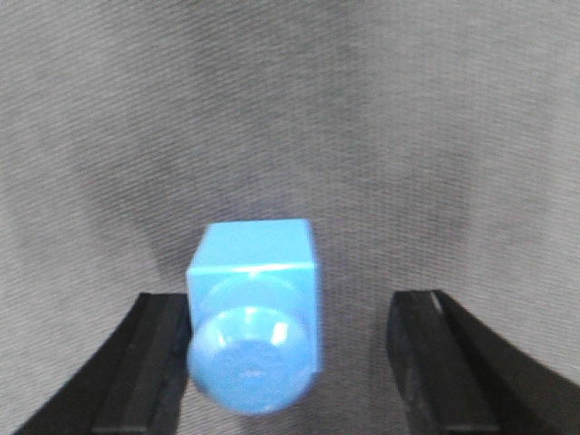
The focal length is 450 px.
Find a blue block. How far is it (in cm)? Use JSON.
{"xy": [255, 357], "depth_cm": 8.9}
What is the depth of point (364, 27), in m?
0.12
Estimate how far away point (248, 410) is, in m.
0.09
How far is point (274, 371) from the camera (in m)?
0.09
